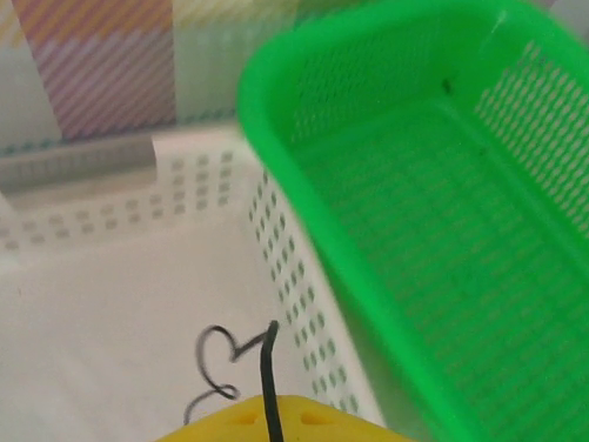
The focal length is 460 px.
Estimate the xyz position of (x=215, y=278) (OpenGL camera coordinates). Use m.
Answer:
(-0.053, -0.038, -0.306)

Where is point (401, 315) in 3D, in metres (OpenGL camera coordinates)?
(0.051, -0.046, -0.223)

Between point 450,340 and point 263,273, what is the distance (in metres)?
0.14

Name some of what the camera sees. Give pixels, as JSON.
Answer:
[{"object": "black cable", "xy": [268, 376]}]

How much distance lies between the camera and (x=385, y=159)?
38.2 cm

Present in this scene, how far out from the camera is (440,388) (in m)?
0.21

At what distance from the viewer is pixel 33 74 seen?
0.955ft

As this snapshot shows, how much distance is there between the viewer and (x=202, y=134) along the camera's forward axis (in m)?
0.26

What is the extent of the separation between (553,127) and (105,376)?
375 millimetres

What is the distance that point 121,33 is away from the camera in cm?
29.0

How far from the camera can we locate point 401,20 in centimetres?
32.4

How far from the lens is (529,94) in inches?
15.01

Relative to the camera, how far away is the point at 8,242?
26.2cm

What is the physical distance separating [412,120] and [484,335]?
189 millimetres

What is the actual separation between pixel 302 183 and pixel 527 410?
8.78 inches

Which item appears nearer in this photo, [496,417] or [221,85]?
[496,417]

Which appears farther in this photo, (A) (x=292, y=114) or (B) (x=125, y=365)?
(A) (x=292, y=114)

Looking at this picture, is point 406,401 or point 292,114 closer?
point 406,401
